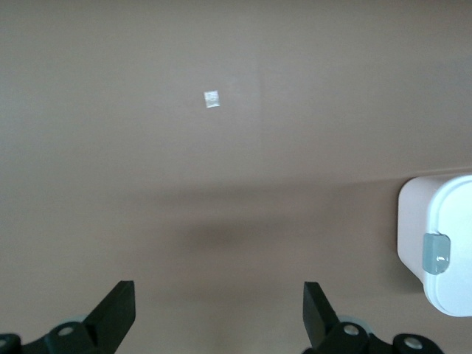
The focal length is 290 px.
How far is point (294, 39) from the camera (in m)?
0.529
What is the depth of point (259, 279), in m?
0.610
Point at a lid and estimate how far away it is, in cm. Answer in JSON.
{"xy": [448, 243], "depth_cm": 44.3}
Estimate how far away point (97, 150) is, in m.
0.558
